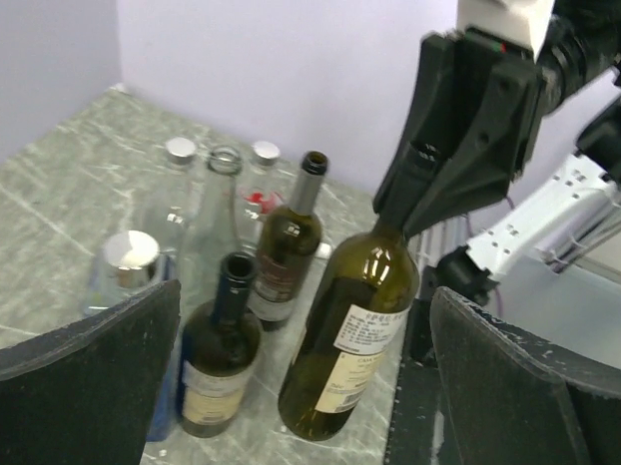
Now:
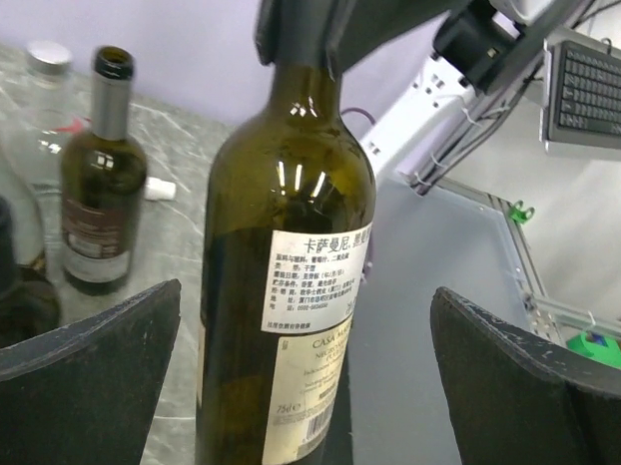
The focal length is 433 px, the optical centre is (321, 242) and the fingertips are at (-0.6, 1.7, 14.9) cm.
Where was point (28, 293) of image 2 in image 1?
[246, 323]
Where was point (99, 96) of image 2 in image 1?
[300, 185]
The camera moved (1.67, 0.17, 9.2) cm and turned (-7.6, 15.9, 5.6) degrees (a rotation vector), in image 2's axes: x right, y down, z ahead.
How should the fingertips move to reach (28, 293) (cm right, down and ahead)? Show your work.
Same point in image 1: (246, 323)
Lens distortion: small
With the camera's turn undone = (246, 323) rotated by (7.6, -15.9, -5.6) degrees = (121, 283)
Parallax in x = 121 − 28 = 93 px
Pixels from centre = 121 − 321 = -200 px
Depth = (focal length × move right − pixels from centre × move ahead) ÷ parallax = (433 × 1.67 − (-200) × 9.2) ÷ 93 = (723.11 − (-1840)) ÷ 93 = 2563.11 ÷ 93 = 27.6 cm
Right of the camera ≈ -19.0 cm
Down from the camera ≈ 3.3 cm
Offset = (right, down, depth) − fingertips = (-19.0, 3.3, 27.6) − (-0.6, 1.7, 14.9) = (-18.4, 1.6, 12.7) cm
Between the fingers? no
